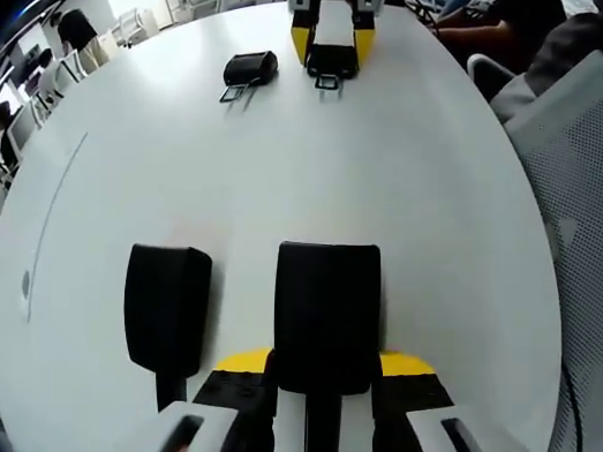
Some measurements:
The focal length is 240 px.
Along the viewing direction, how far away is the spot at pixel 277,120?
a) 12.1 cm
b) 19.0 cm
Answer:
b
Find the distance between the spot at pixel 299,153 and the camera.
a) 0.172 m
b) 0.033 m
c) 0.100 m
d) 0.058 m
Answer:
a
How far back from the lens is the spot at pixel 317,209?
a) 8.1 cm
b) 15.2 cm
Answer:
b
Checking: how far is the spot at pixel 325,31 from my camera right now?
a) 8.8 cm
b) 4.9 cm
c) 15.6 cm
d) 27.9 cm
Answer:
d
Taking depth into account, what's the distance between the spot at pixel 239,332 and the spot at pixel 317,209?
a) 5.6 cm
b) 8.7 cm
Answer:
b
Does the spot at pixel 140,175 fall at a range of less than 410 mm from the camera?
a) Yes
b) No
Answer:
a
